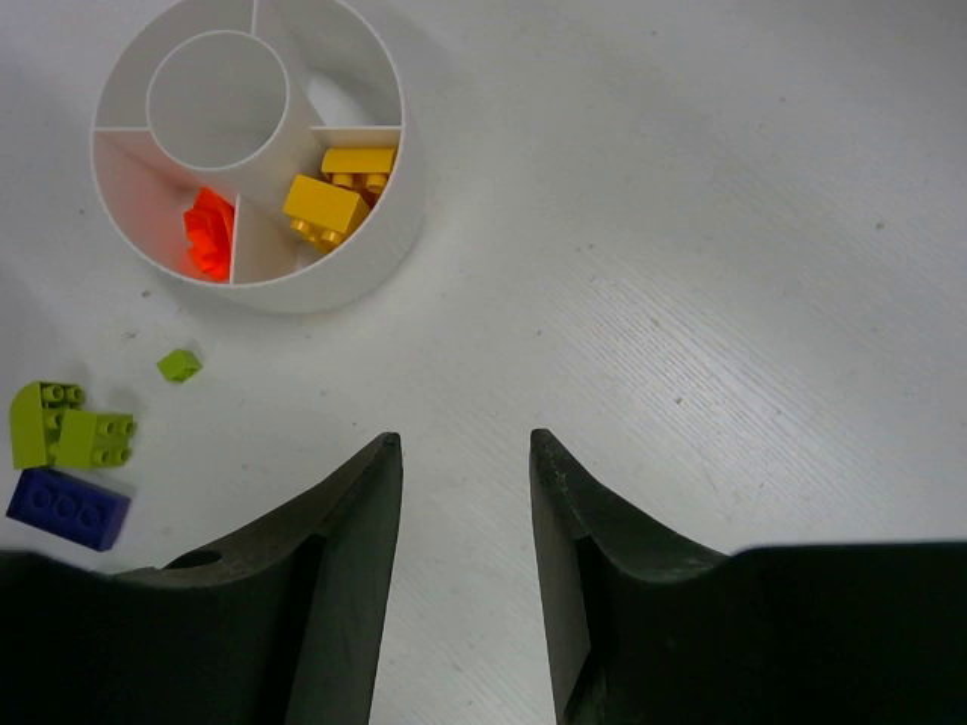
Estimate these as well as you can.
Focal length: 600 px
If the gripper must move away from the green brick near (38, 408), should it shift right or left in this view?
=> Right.
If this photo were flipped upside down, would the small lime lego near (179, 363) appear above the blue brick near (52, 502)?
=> No.
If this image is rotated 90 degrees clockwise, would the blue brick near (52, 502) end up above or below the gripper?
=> Above.
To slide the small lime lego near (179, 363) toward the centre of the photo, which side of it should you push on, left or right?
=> Left.
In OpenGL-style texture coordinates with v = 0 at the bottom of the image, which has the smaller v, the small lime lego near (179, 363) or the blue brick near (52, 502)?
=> The blue brick.
